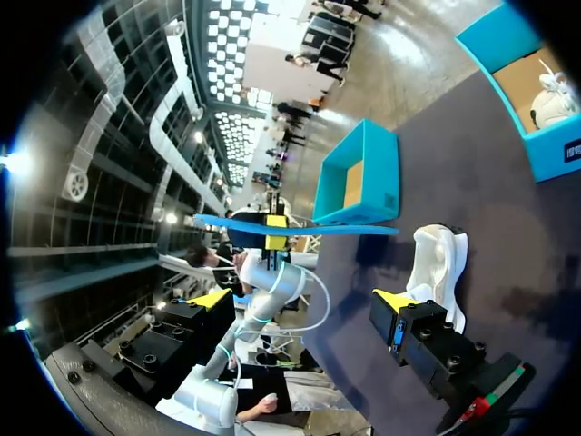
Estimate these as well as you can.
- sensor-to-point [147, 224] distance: 15 ft
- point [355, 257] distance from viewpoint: 2 ft
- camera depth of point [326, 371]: 2 ft
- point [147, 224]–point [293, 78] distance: 21 ft
